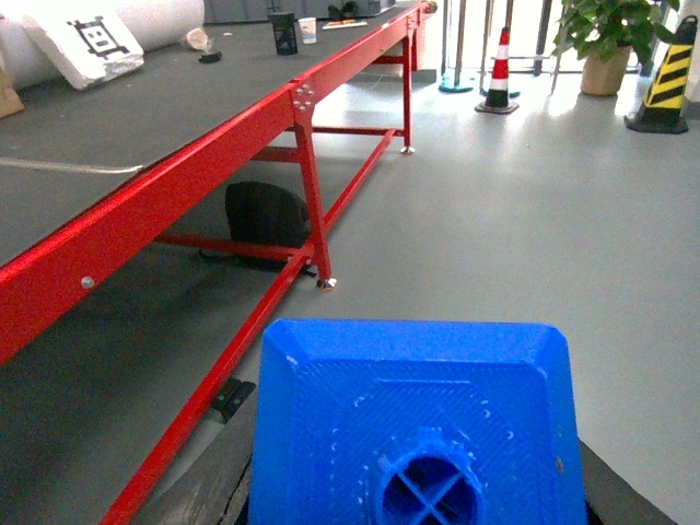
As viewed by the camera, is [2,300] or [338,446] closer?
[338,446]

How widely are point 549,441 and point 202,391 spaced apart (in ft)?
4.217

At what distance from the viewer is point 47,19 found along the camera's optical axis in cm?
130.9

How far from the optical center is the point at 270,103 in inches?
45.25

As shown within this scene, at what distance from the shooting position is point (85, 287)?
691 mm

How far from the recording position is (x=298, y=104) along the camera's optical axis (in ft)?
4.209

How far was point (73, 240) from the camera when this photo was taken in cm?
66.1

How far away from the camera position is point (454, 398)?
62 millimetres

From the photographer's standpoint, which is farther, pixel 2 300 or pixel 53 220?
pixel 53 220

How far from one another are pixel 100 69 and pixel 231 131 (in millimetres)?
736

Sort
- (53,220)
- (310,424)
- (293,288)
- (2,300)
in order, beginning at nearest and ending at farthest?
(310,424), (2,300), (53,220), (293,288)

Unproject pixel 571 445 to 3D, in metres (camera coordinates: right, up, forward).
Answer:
(0.032, -0.026, 0.065)

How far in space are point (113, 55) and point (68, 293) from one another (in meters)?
1.150

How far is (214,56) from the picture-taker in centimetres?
158.5

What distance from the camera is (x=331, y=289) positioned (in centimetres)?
177.6

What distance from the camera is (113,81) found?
4.819 feet

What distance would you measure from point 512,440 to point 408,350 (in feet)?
0.062

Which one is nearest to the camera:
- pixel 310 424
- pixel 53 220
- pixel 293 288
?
pixel 310 424

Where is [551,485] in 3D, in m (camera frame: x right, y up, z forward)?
(0.027, -0.030, 0.061)

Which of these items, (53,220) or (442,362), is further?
(53,220)

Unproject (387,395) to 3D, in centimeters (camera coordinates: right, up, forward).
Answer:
(0.4, -1.7, 6.2)

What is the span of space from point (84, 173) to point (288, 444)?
958mm
